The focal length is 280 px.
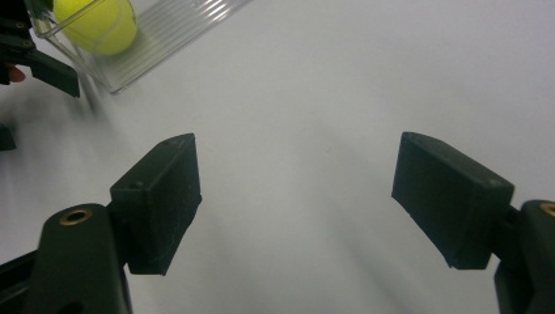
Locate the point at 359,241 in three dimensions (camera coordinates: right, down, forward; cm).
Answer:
(4.7, 4.7, 15.9)

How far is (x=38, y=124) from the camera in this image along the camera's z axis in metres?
0.28

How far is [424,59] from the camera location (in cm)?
20.4

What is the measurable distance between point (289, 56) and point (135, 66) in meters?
0.16

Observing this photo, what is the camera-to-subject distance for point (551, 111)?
166 millimetres

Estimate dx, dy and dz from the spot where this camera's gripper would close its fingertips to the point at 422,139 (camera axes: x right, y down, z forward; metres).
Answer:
(0.039, -0.014, -0.019)

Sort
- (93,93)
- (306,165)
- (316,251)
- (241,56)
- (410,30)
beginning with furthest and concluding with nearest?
1. (93,93)
2. (241,56)
3. (410,30)
4. (306,165)
5. (316,251)

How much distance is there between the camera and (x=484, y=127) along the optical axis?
17.2cm

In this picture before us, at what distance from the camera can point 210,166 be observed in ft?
0.68

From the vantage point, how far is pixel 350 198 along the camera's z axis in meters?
0.17

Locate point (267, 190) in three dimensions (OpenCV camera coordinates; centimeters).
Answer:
(-0.6, 2.1, 18.7)

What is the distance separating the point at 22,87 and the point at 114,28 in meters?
0.16

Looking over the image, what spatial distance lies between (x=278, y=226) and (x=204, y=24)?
0.725 ft

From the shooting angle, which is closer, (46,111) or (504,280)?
(504,280)

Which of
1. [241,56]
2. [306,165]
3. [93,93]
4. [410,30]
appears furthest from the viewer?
[93,93]

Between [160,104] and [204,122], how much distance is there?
0.06 meters

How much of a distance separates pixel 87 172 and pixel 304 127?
186mm

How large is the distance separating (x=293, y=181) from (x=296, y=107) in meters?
0.06

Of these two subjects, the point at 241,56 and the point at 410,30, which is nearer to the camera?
the point at 410,30

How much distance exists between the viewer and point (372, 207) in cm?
16.6

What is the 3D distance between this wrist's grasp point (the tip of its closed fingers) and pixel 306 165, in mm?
77

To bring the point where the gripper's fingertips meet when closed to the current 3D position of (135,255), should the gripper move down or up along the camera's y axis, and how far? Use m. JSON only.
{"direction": "down", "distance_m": 0.017}

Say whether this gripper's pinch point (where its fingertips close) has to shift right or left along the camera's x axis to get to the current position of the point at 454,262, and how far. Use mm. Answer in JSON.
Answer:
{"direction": "right", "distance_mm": 40}

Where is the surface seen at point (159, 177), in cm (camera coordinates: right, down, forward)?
(-3.0, 0.5, 7.4)

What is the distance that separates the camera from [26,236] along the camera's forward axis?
224 millimetres

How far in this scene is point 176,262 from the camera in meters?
0.18

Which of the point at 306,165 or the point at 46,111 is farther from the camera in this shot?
the point at 46,111
